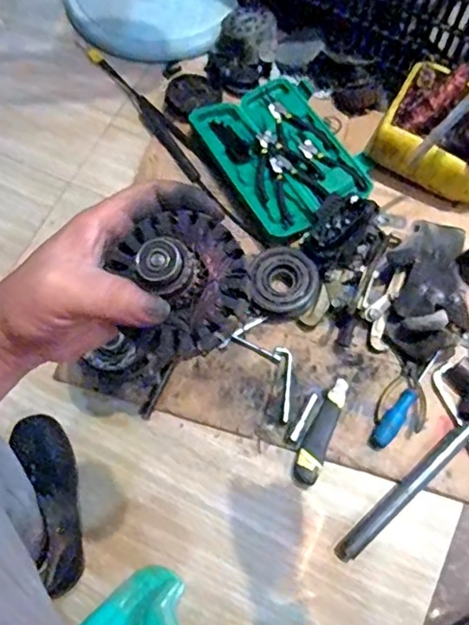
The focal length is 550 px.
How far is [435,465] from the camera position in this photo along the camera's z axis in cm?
75.3

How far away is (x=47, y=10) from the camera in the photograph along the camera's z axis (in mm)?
1196

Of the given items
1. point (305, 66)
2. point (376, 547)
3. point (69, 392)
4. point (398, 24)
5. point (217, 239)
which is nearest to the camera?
point (217, 239)

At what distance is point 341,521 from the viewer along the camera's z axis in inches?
30.17

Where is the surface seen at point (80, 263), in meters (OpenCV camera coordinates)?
(-0.080, -0.025, 0.284)

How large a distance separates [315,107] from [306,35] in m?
0.156

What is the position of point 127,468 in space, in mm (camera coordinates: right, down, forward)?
(-160, 233, 802)

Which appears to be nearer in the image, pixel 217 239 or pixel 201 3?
pixel 217 239

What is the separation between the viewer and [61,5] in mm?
1216

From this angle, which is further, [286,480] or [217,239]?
[286,480]

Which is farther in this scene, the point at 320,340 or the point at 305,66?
the point at 305,66

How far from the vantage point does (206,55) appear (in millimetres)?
1101

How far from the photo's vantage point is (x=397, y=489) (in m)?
0.761

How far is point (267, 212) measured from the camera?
2.991 feet

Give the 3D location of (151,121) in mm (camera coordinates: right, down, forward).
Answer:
(-158, -361, 1055)

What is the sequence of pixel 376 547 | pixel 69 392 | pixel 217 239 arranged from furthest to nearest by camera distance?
pixel 69 392 → pixel 376 547 → pixel 217 239

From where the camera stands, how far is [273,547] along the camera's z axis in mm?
756

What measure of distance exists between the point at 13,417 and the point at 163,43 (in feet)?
2.553

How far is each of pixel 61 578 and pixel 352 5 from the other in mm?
1047

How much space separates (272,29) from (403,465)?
82.0 centimetres

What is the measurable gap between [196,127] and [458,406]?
2.142 feet

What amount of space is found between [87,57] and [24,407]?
736mm

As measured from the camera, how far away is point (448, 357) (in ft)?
2.710
